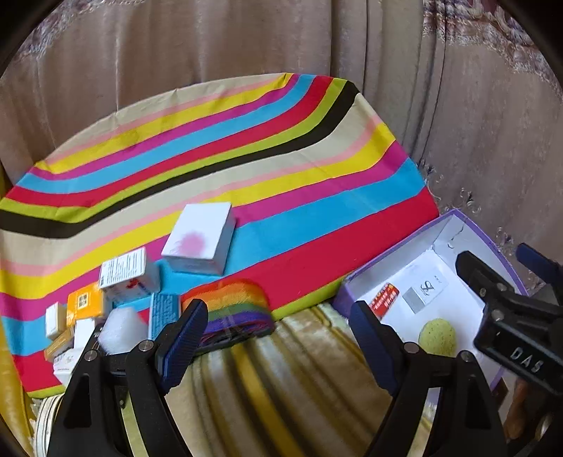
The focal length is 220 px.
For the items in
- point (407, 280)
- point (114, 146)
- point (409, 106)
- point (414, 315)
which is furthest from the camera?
point (409, 106)

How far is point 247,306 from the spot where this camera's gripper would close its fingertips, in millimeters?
53

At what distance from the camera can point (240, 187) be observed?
35.1cm

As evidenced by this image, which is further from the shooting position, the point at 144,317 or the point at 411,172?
the point at 411,172

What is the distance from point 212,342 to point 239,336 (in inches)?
0.97

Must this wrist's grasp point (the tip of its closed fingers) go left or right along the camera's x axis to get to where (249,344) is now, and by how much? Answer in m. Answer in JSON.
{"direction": "left", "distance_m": 0.024}

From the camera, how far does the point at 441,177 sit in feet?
2.466

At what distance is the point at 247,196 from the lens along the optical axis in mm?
332

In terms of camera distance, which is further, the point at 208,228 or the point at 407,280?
the point at 407,280

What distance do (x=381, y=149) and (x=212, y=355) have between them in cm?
44.3

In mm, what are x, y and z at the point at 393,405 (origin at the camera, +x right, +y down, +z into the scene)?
(34, 48, 44)

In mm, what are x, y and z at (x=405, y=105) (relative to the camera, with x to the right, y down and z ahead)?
(548, -591, 678)

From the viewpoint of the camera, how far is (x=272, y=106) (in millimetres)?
518

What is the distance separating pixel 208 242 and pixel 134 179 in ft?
1.138

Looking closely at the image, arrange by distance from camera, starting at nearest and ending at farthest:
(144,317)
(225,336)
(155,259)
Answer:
(225,336) < (144,317) < (155,259)

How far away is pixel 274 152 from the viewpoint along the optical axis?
17.30 inches

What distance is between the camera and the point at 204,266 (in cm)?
22.5

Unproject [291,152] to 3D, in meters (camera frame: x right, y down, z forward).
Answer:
(0.030, -0.194, 0.437)

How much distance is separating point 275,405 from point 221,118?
24.24 inches

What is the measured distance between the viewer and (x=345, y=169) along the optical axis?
38.8cm

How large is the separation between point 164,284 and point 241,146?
0.364 meters

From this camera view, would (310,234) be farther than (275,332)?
Yes

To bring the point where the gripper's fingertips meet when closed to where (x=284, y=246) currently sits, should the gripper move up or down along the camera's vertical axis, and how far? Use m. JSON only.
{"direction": "up", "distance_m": 0.030}

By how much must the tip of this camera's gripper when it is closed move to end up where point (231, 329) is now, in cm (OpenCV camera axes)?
(-3.8, 3.5, 3.2)

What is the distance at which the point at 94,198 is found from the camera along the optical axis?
1.201ft

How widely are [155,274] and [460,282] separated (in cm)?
52.9

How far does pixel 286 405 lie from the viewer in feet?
0.368
